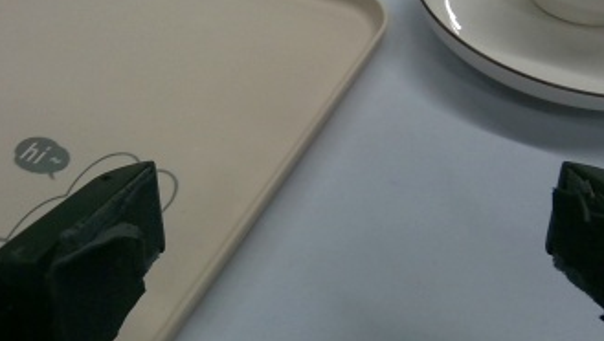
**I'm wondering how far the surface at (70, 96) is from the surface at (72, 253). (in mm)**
192 mm

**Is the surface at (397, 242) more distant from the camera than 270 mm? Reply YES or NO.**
NO

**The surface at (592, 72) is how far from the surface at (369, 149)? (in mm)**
129 mm

